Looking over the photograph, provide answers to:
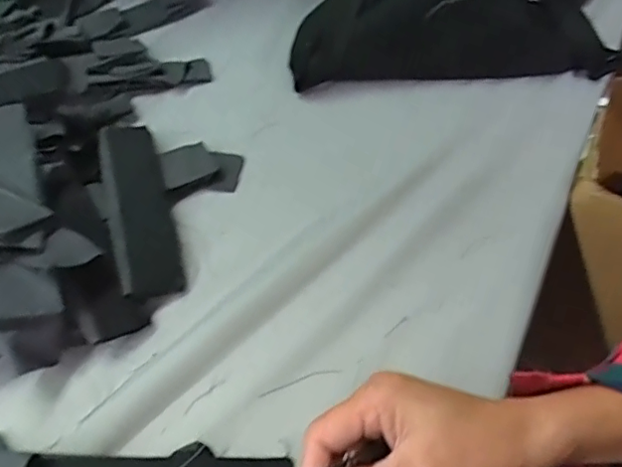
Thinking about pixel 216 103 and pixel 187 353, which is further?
pixel 216 103

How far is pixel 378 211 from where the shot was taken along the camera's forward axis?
445mm

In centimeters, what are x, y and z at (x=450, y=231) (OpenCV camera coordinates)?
(11.0, -0.2, 43.9)

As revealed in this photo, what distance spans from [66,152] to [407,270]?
307 millimetres

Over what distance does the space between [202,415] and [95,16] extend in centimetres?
49.3

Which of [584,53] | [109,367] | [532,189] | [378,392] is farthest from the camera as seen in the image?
[584,53]

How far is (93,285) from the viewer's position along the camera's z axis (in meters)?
0.40

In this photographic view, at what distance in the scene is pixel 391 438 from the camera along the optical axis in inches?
10.99

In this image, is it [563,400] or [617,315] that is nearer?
[563,400]

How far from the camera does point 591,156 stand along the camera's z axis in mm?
475

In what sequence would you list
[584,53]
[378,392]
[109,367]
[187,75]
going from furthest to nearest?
1. [187,75]
2. [584,53]
3. [109,367]
4. [378,392]

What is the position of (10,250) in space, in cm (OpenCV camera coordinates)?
(-20.7, 1.2, 38.3)

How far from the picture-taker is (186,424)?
0.36 m

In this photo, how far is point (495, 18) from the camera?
0.53m

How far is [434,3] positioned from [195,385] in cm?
43.5

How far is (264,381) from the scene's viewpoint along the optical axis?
374mm

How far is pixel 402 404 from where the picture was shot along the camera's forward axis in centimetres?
27.6

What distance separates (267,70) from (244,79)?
1.02 inches

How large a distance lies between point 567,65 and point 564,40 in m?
0.03

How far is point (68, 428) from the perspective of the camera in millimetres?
364

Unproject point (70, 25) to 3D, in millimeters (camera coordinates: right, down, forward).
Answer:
(-271, -234, 626)

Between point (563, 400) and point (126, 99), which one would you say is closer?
point (563, 400)

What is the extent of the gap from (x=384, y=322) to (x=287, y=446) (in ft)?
0.35
